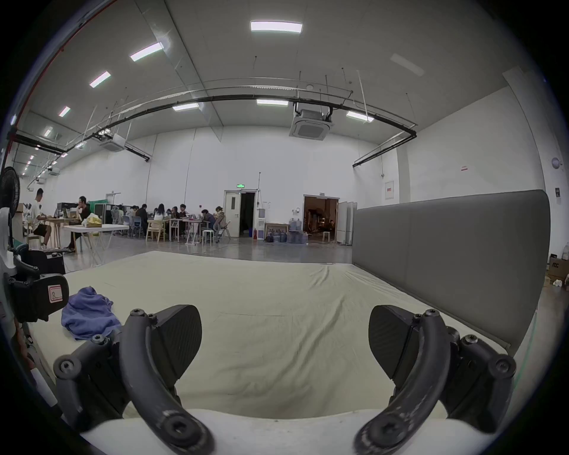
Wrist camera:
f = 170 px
Along the camera's viewing axis, the spot at (390, 191) is 7.03 metres out.
In this image, the depth of the spot at (353, 152) is roughly 7.41 metres.
Between the spot at (322, 118) and the spot at (288, 184), the one more in the foreground is the spot at (322, 118).
